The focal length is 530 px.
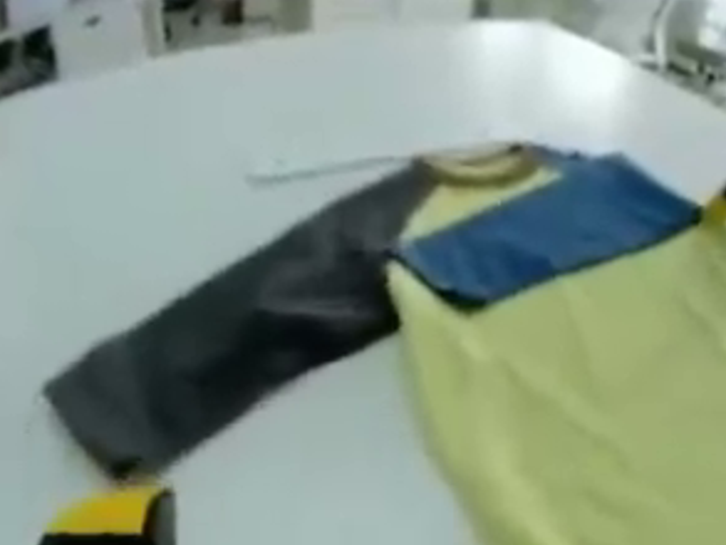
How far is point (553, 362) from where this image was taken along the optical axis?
0.306m

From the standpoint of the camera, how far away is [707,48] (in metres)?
2.670

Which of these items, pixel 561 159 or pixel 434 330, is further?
pixel 561 159

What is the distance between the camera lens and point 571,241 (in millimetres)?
398

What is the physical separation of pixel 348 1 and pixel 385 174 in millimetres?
1956

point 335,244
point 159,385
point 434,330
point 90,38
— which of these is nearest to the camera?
point 159,385

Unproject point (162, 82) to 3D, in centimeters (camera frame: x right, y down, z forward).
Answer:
(-34.2, -30.3, 78.4)

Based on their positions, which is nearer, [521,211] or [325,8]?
[521,211]

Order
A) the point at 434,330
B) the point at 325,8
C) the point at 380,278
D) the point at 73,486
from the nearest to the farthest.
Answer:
the point at 73,486 < the point at 434,330 < the point at 380,278 < the point at 325,8

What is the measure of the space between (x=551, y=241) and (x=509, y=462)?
0.205 metres

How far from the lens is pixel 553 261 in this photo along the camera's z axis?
37.8 cm

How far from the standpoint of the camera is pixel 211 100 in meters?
0.694

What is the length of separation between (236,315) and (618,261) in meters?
0.290

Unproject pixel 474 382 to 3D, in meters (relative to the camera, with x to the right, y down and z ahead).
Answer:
(0.064, 0.065, 0.298)

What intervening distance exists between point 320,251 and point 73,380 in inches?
8.17

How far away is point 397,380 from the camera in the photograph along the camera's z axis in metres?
0.305

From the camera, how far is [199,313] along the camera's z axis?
35.0 centimetres

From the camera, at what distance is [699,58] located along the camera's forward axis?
108.03 inches

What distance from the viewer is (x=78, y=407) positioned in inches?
11.19

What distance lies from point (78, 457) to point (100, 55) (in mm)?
2149

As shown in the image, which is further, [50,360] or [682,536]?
[50,360]

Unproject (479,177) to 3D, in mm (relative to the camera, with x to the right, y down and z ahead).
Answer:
(108, -90, 482)

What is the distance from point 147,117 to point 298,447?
0.564 metres
